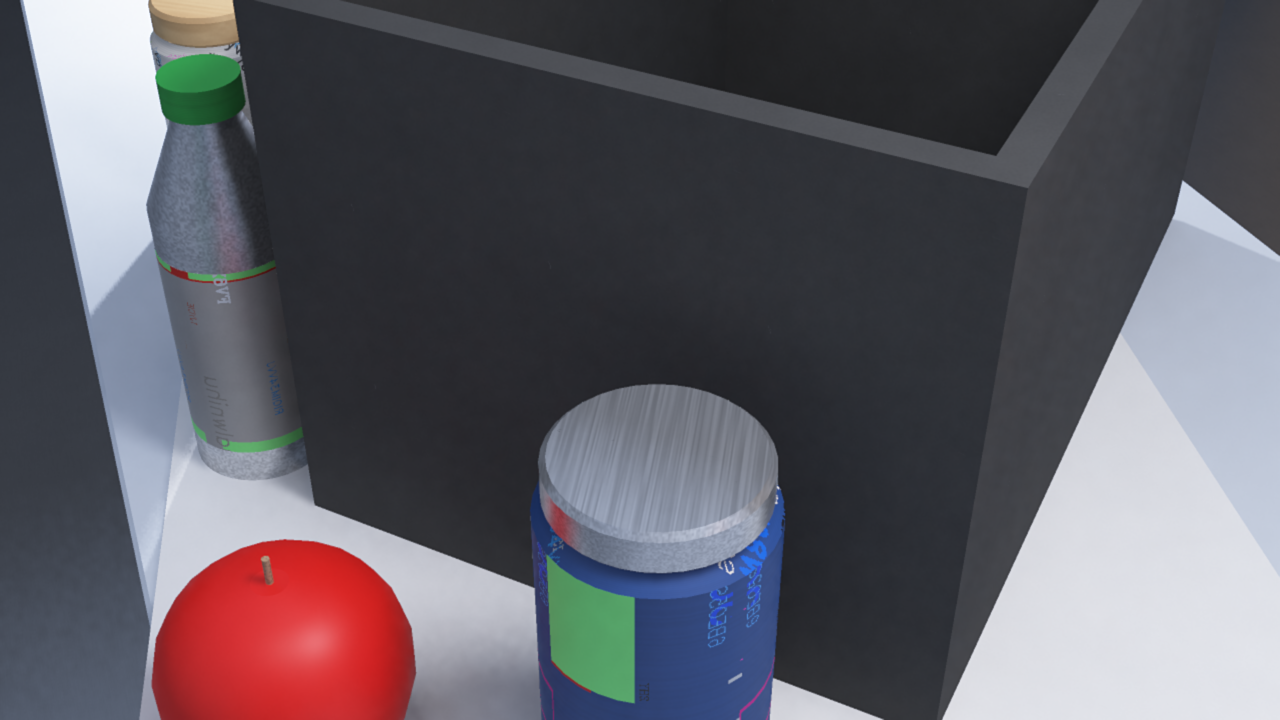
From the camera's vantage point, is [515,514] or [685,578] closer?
[685,578]

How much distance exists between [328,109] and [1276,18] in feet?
7.825

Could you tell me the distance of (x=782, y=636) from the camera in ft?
1.840

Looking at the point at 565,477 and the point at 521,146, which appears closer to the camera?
the point at 565,477

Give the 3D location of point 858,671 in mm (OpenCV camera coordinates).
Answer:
(75, 107, 553)

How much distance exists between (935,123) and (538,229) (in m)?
0.393

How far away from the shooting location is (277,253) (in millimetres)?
573

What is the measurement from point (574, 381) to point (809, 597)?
0.108 metres

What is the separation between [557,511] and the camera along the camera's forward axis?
0.437 metres

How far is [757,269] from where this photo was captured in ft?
1.565

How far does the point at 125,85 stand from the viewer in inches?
36.91

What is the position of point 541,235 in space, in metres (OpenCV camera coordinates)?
(-0.031, -0.039, 0.509)

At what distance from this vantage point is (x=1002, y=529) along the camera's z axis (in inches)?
22.19

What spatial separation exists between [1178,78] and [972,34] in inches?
6.25

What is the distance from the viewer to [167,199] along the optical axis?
1.931 feet

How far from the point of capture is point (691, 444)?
454 millimetres

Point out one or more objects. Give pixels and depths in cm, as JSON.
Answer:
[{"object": "bottle", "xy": [222, 274], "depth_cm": 59.8}]

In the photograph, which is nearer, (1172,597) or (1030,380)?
(1030,380)
